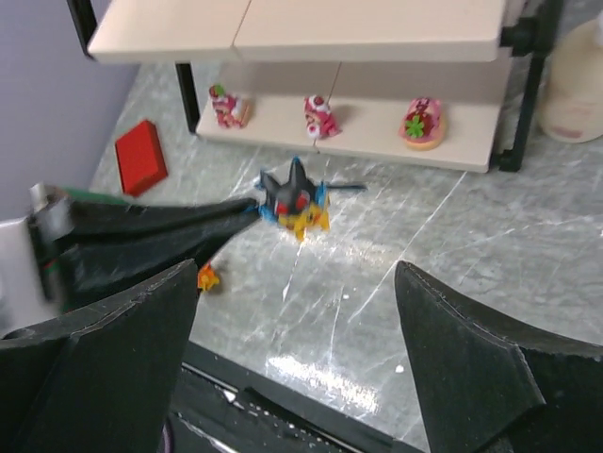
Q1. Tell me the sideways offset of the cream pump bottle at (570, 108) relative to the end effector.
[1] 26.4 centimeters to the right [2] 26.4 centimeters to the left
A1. 1

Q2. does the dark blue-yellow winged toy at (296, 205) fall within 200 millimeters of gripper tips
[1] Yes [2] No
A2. 1

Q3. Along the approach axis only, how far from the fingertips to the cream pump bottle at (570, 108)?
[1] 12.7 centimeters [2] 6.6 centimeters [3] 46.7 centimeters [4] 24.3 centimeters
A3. 4

